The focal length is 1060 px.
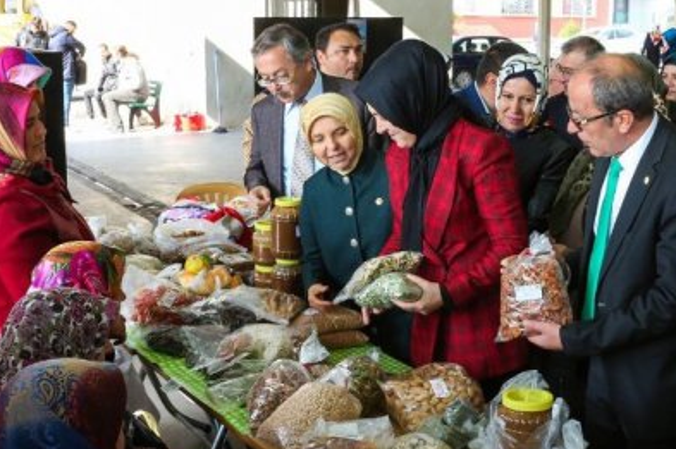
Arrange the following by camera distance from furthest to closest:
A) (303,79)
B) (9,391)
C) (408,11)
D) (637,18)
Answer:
(637,18), (408,11), (303,79), (9,391)

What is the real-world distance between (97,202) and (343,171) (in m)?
7.21

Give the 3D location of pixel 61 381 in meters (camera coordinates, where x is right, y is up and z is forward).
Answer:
(-0.42, -0.24, 1.67)

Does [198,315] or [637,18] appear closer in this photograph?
[198,315]

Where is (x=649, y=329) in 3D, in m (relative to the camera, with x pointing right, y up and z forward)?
(0.75, -0.25, 2.52)

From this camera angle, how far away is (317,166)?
4451mm

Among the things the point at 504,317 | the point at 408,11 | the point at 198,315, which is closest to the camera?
the point at 504,317

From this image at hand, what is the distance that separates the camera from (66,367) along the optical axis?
1.71 metres

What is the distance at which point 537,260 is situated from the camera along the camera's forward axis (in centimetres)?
269

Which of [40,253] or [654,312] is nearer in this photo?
[654,312]

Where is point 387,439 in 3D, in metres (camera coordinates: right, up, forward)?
(0.11, -0.48, 2.38)

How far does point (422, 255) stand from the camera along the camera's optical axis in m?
3.09

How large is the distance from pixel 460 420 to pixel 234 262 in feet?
5.69

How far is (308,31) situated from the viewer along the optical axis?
901cm

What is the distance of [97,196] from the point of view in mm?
10464

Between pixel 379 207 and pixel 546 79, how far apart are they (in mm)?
1119

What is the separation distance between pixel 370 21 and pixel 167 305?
591 cm

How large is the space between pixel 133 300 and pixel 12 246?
0.54 meters

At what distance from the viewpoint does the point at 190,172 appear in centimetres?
1233

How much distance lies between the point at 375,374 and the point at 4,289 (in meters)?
1.10

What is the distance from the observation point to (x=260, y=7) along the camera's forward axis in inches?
677

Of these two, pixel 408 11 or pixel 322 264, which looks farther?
pixel 408 11

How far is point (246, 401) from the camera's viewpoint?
285 centimetres
